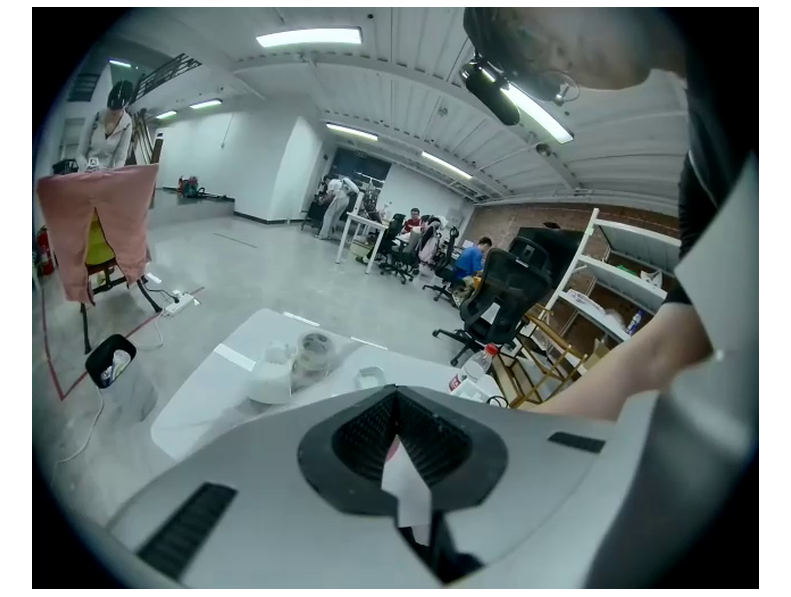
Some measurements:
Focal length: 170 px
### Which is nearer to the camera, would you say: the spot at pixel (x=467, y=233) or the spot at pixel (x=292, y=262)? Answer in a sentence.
The spot at pixel (x=292, y=262) is the nearer one.

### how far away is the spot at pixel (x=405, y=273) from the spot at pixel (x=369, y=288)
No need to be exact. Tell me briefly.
About 4 feet, straight-line.

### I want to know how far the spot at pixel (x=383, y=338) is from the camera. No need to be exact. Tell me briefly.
Somewhere near 5 feet.

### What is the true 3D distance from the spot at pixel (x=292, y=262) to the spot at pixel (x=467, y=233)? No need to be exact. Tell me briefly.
~16 feet

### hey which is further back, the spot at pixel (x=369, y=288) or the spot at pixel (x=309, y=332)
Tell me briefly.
Probably the spot at pixel (x=369, y=288).

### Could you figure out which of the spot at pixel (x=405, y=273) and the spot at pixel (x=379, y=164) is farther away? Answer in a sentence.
The farther one is the spot at pixel (x=379, y=164).

